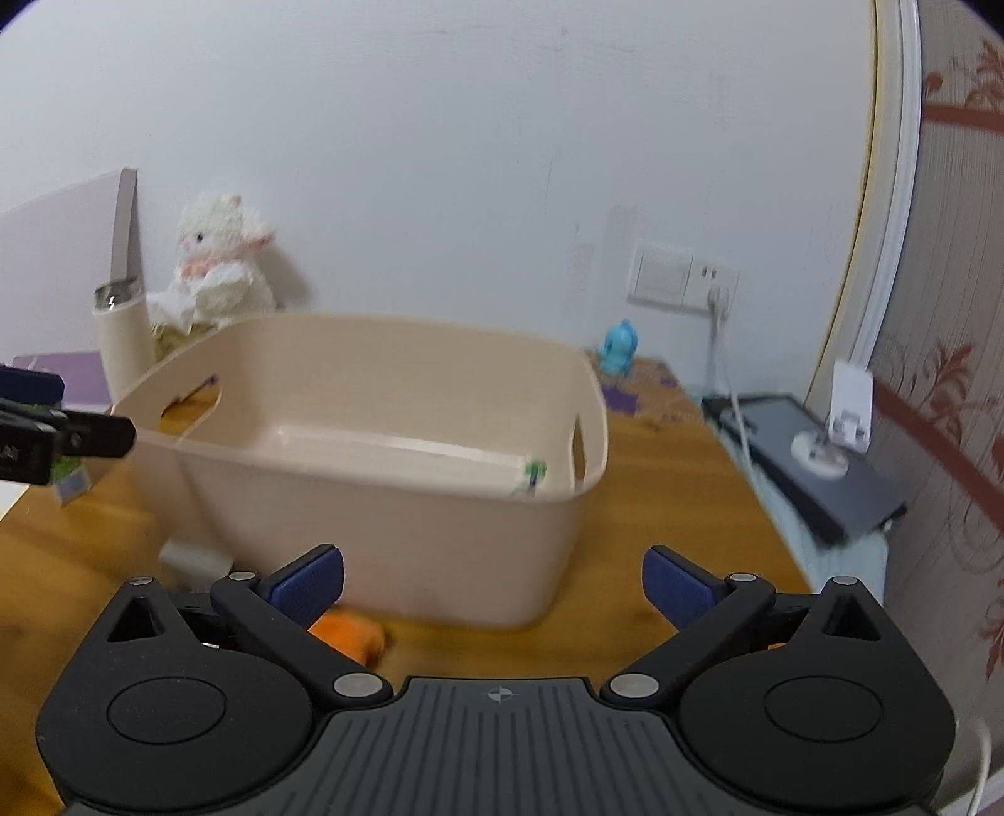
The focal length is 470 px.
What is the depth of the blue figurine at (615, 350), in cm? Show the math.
True span: about 7.9 cm
Opposite edges: (607, 374), (627, 320)
Span in the image = sqrt((627 - 607)^2 + (374 - 320)^2) = 58 px
Distance = focal length * true span / span in the image = 470 * 7.9 / 58 = 64.0 cm
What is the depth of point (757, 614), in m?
0.07
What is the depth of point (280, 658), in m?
0.06
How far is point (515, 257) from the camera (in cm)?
62.3
